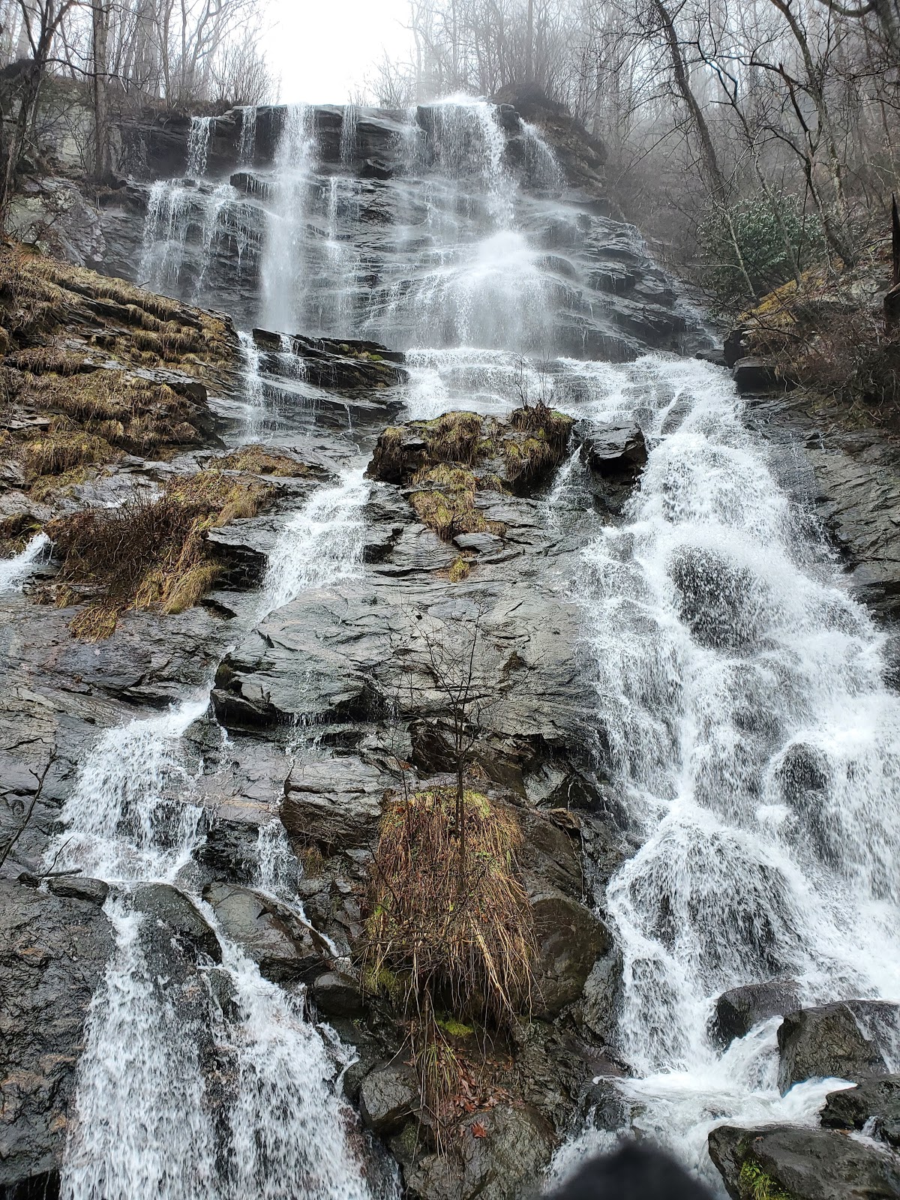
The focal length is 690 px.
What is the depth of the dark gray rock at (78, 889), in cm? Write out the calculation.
Edge pixels: (47, 879), (108, 894)
Real size: about 37.7 cm
Size in the image = sqrt((108 - 47)^2 + (894 - 879)^2) = 63 px
Depth = focal length * real size / size in the image = 690 * 37.7 / 63 = 412.9 cm
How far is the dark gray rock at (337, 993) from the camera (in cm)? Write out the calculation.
Edge pixels: (312, 994), (362, 994)
Real size: about 27.9 cm
Size in the image = 362 - 312 = 50 px
Depth = focal length * real size / size in the image = 690 * 27.9 / 50 = 385.0 cm
